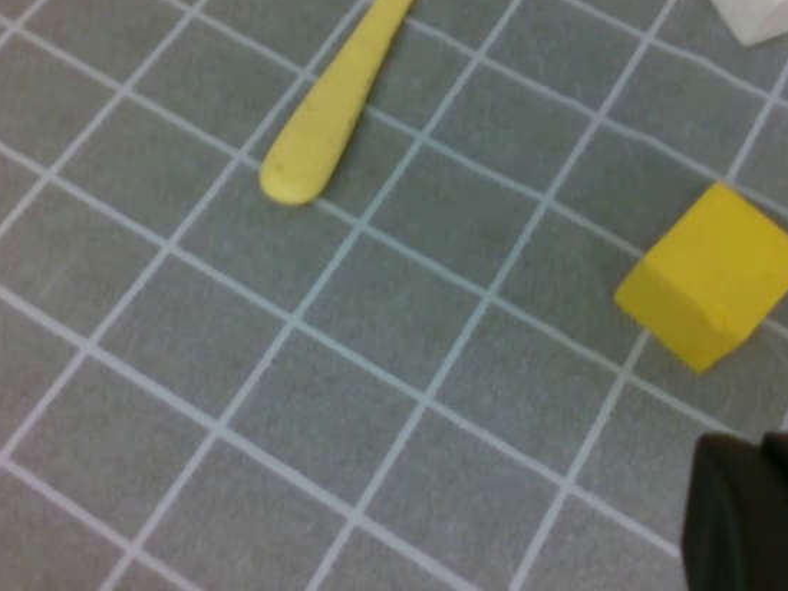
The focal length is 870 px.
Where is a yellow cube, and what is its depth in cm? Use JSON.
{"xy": [712, 276], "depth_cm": 23.7}
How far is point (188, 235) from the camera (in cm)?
27.3
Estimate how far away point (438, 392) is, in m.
0.257
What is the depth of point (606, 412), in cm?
25.7
